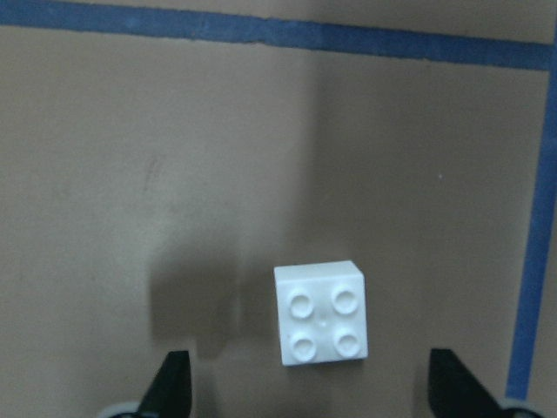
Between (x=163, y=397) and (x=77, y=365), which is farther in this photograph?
(x=77, y=365)

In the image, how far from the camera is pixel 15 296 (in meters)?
0.155

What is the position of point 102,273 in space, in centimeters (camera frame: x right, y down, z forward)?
(-7.0, 2.6, 15.7)

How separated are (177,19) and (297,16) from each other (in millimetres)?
45

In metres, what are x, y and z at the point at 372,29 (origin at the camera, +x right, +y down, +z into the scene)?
(0.034, -0.068, 0.153)

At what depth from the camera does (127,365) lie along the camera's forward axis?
160mm

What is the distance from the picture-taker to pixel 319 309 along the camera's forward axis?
0.149 m

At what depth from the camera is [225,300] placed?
15.9 cm

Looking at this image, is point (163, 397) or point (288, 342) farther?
point (288, 342)

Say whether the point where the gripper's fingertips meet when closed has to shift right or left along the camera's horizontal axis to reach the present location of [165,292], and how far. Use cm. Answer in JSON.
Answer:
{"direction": "left", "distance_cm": 5.8}

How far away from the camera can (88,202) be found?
155 mm

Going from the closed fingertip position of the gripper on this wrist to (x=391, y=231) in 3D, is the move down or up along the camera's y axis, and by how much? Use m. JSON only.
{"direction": "up", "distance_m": 0.049}

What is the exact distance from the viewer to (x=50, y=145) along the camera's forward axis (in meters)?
0.149

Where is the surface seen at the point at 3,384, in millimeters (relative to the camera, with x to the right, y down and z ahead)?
(-110, 70, 158)

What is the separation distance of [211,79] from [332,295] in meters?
0.091

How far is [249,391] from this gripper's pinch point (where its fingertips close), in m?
0.030

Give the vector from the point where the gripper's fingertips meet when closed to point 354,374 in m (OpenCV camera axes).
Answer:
(0.018, 0.010, 0.005)

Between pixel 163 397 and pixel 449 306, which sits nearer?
pixel 163 397

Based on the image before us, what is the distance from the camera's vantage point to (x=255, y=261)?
15.9cm

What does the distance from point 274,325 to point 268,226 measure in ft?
0.132

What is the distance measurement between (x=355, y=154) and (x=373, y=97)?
22mm

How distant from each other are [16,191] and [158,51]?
0.074m

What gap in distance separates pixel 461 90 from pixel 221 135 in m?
0.094

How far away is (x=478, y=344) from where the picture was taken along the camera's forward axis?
169 millimetres

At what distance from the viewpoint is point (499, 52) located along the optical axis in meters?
0.155
